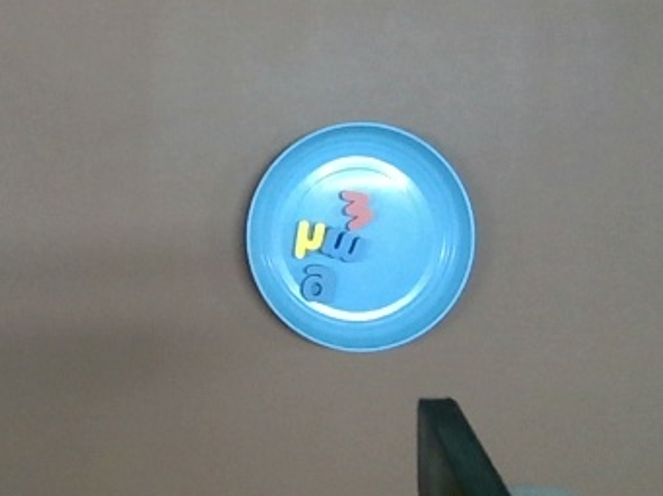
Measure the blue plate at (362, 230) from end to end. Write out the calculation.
True size ≈ 19.6 cm
Edges: (360, 123), (360, 351)
Size in the image = 351 − 123 = 228 px
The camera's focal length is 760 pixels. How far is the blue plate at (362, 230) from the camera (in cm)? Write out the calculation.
Depth = focal length × true size ÷ size in the image = 760 × 19.6 ÷ 228 = 65.3 cm
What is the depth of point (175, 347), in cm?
66.7
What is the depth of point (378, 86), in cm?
67.4
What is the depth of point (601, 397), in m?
0.666
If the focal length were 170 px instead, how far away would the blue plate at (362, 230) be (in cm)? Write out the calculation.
Depth = focal length × true size ÷ size in the image = 170 × 19.6 ÷ 228 = 14.6 cm
